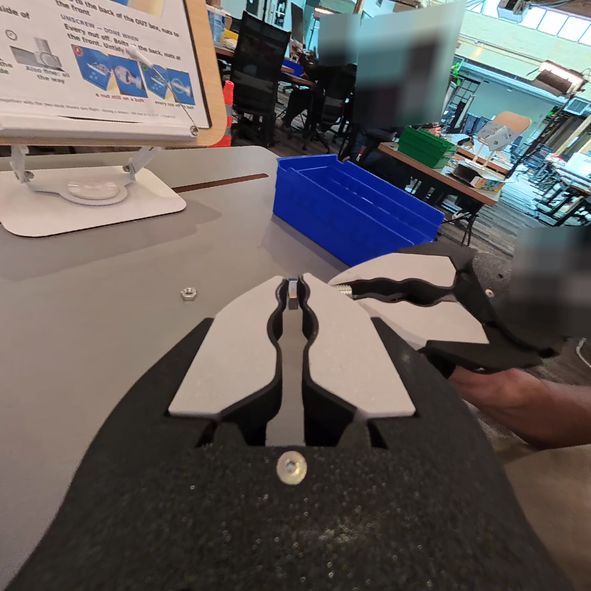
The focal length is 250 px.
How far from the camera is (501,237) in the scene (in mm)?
3319

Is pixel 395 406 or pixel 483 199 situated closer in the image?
pixel 395 406

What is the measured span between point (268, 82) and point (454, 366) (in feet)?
10.207

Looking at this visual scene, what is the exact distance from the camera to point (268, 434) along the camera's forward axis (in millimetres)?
227

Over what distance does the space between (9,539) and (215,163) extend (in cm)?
64.4

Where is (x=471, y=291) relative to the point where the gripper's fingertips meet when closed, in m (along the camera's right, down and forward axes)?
(0.119, 0.006, 0.023)

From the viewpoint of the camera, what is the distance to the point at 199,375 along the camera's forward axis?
0.072 metres

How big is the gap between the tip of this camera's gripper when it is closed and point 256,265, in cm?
25.1

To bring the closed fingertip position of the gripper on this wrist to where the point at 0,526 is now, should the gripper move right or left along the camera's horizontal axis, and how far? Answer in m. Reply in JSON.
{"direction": "left", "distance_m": 0.177}

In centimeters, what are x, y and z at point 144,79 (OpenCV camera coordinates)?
(-17.9, -25.5, 29.4)

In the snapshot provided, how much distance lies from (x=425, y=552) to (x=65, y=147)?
1.119 m

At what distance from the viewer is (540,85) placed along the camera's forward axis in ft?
5.794

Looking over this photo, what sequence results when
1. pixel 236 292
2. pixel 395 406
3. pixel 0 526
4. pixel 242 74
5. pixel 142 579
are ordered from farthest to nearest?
1. pixel 242 74
2. pixel 236 292
3. pixel 0 526
4. pixel 395 406
5. pixel 142 579

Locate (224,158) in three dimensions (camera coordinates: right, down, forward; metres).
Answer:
(-0.181, -0.349, 0.634)

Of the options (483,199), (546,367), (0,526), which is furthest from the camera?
(546,367)

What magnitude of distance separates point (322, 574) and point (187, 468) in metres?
0.029

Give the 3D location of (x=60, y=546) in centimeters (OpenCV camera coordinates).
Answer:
(-4.0, 4.3, 4.3)

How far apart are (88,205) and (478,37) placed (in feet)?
25.462

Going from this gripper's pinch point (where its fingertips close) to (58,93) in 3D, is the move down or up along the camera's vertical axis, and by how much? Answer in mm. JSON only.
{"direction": "up", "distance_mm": 190}

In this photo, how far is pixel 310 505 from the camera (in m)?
0.044

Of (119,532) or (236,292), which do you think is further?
(236,292)

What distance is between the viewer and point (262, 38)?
2.102 meters

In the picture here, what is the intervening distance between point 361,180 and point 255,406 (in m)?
0.598

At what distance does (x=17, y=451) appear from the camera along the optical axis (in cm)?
17.3

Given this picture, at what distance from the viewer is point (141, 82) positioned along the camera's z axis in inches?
11.52

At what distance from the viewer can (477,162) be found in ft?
7.166

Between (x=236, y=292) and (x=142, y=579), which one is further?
(x=236, y=292)
